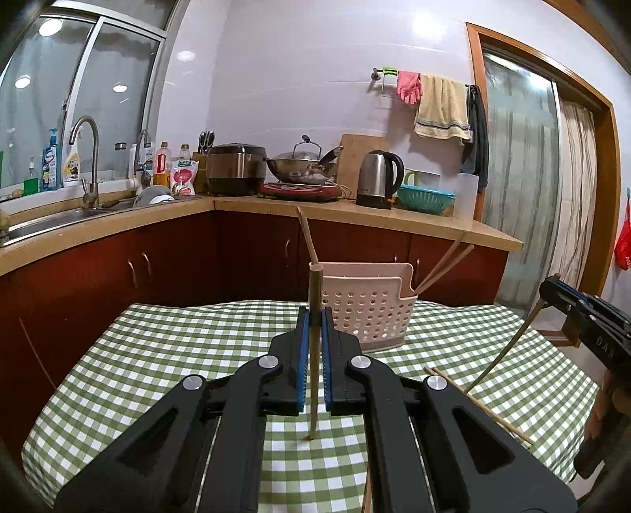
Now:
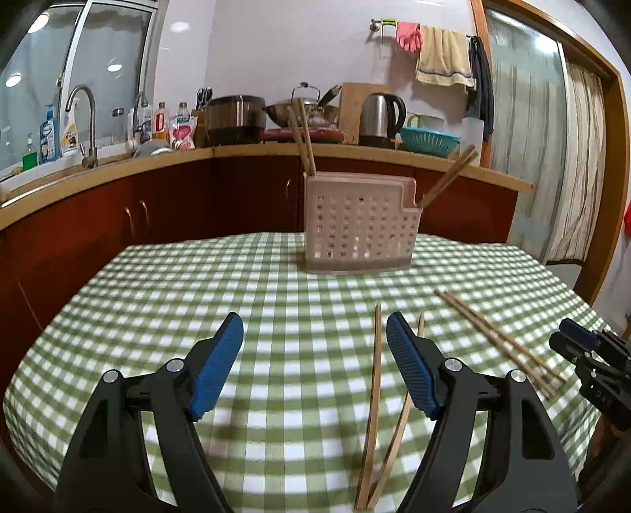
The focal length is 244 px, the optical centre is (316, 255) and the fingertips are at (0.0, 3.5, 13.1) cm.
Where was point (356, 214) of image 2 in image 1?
[357, 307]
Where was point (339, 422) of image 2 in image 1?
[343, 487]
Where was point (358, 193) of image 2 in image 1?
[359, 288]
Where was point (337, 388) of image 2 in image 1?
[340, 461]
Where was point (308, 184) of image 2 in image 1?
[312, 274]
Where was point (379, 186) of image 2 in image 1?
[379, 281]
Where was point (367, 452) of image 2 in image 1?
[365, 507]
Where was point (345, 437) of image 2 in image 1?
[348, 498]
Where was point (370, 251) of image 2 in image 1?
[368, 335]
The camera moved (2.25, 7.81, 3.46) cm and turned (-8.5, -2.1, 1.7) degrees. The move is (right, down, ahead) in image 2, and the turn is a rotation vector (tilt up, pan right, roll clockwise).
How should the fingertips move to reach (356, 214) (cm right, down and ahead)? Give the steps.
Same point in image 1: (357, 307)
Lens distortion: small
Without the rotation = (357, 307) rotated by (8.5, 2.1, -1.7) degrees = (366, 269)
Disparity in y = 269 - 214 = 55 px
Pixels from centre = 269 - 255 = 14 px
Depth = (focal length × move down - pixels from centre × move ahead) / disparity = (244 × 7.81 - 14 × 3.46) / 55 = (1905.64 - 48.44) / 55 = 1857.2 / 55 = 33.8 cm
Right of the camera ≈ 5.7 cm
Down from the camera ≈ -5.7 cm
Offset = (right, down, depth) - fingertips = (5.7, -5.7, 33.8) - (0.0, 3.5, 13.1) = (5.7, -9.2, 20.7) cm
If I closed now, would that point be between the fingertips? no
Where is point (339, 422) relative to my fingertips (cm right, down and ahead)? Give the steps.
Same point in image 1: (343, 487)
Lens distortion: too large to triangulate
Estimated depth ≈ 16.1 cm
Right of the camera ≈ 1.9 cm
Down from the camera ≈ 13.4 cm
Offset = (right, down, depth) - fingertips = (1.9, 13.4, 16.1) - (0.0, 3.5, 13.1) = (1.9, 9.9, 3.0) cm
If I closed now, would that point be between the fingertips? no
